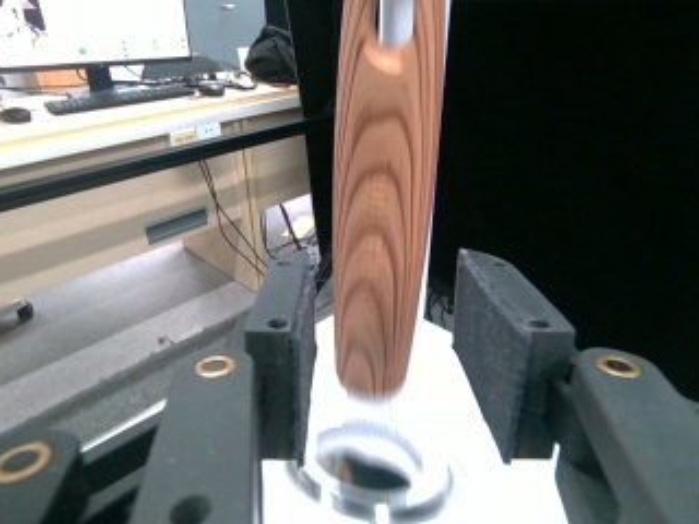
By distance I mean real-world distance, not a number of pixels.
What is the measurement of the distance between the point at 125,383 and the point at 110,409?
10.1 centimetres

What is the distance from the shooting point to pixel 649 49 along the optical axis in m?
0.793

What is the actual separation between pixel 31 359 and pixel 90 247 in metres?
0.502

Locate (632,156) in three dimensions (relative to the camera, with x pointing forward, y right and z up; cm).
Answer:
(86.5, 51.0, 19.1)

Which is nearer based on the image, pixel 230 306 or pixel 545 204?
pixel 545 204

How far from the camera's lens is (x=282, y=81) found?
1.754 m

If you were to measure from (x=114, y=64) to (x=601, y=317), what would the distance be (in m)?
1.630

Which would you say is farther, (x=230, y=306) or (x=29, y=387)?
(x=230, y=306)

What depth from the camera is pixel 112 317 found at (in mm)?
1726

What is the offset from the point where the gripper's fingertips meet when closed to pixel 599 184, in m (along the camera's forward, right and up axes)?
(0.805, 0.473, 0.156)

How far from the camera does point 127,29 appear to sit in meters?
1.552

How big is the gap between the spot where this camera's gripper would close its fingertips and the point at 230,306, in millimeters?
1740

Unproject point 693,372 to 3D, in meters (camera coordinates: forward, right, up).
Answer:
(0.924, 0.662, -0.213)

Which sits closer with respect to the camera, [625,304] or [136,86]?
[625,304]

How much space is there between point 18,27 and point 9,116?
1.028 feet

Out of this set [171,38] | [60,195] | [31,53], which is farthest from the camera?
[171,38]

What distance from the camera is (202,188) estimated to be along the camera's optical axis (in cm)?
154.4

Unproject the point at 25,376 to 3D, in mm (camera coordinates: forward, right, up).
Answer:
(1465, -1030, -364)

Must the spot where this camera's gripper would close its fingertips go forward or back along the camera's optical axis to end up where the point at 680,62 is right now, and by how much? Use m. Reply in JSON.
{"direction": "forward", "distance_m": 0.660}

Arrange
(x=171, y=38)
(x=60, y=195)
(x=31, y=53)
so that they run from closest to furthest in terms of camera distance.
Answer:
(x=60, y=195) < (x=31, y=53) < (x=171, y=38)

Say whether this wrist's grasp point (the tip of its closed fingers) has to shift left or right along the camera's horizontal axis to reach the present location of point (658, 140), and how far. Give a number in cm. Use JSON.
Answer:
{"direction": "right", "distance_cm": 52.8}

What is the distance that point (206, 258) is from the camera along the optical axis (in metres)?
2.055

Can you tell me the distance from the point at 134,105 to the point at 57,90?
1.303 feet

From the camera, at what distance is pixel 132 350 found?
61.75 inches

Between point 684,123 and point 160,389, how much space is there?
4.702ft

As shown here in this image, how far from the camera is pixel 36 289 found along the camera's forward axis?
4.257 ft

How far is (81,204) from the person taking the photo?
4.281ft
